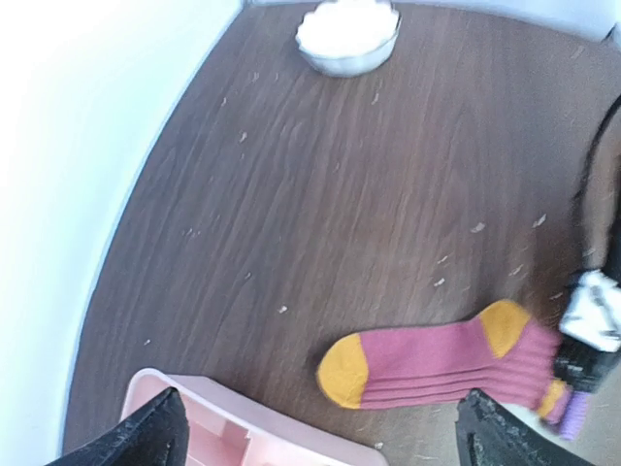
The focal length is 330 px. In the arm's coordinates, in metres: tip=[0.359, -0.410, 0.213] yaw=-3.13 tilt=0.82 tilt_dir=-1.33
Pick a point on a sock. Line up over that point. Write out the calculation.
Sock: pixel (499, 353)
Spot straight below the gripper: (374, 380)
Offset right in the picture ≈ 0.114 m
Offset up in the picture ≈ 0.015 m
Picture right, in the arm's axes = (cos(yaw), sin(yaw)) = (cos(-3.13), sin(-3.13)) = (-1.000, -0.012)
Picture up, in the arm's axes = (-sin(yaw), cos(yaw)) = (0.012, -1.000)
Move = offset right × picture right + offset up × picture up = 0.114 × (-1.000, -0.012) + 0.015 × (0.012, -1.000) = (-0.114, -0.016) m
Target = tip + move = (0.359, -0.410) + (-0.114, -0.016) = (0.245, -0.426) m
Distance to move = √((-0.114)² + (-0.016)²) = 0.115 m
Lined up to begin with (within 0.02 m)? 0.115 ≥ 0.02, so no
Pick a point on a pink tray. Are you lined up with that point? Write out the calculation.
Pink tray: pixel (273, 434)
Spot straight below the gripper: (374, 380)
Offset right in the picture ≈ -0.068 m
Offset up in the picture ≈ -0.039 m
Picture right, in the arm's axes = (cos(yaw), sin(yaw)) = (cos(-3.13), sin(-3.13)) = (-1.000, -0.012)
Picture up, in the arm's axes = (-sin(yaw), cos(yaw)) = (0.012, -1.000)
Move = offset right × picture right + offset up × picture up = -0.068 × (-1.000, -0.012) + (-0.039) × (0.012, -1.000) = (0.068, 0.040) m
Target = tip + move = (0.359, -0.410) + (0.068, 0.040) = (0.427, -0.370) m
Distance to move = √(0.068² + 0.040²) = 0.079 m
Lined up (within 0.02 m)? 0.079 ≥ 0.02, so no
